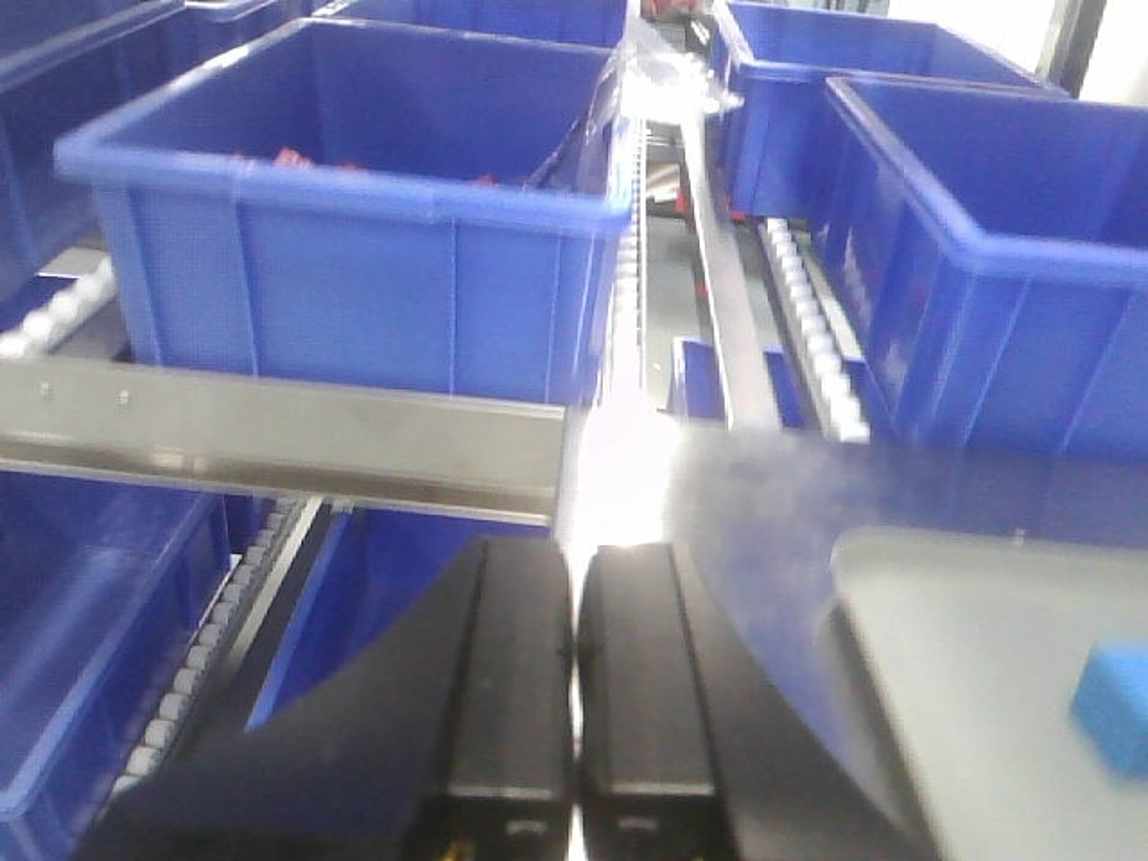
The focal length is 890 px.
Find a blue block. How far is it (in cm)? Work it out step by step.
Location: (1109, 704)
Opposite edges: (1109, 644), (1109, 766)
Size in pixels = 766 - 644 = 122 px
Physical size ≈ 4.4 cm
Depth = focal length * physical size / size in pixels = 890 * 4.4 / 122 = 32.1 cm
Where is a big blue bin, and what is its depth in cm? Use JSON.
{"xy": [404, 273], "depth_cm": 54.2}
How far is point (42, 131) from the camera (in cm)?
72.0
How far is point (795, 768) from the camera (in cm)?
7.6
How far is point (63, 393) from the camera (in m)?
0.619
